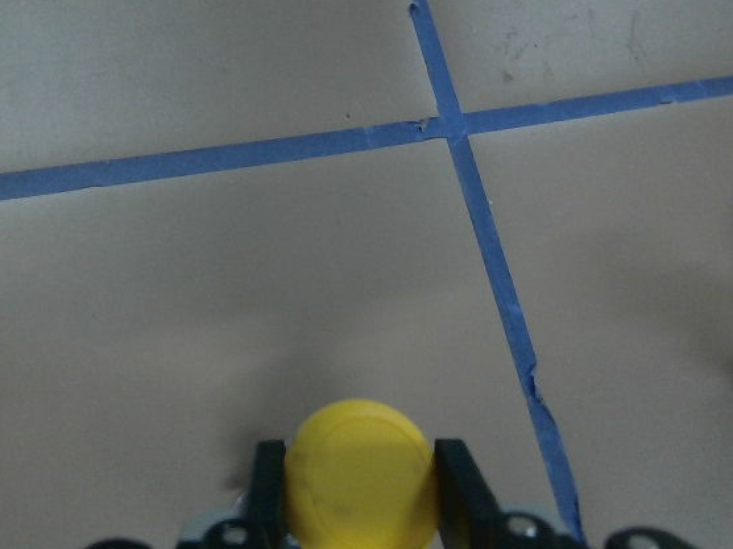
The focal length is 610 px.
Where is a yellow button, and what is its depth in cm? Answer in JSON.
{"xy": [359, 462], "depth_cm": 14.3}
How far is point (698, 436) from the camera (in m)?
0.252
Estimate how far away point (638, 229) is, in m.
0.269
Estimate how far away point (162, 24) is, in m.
0.251
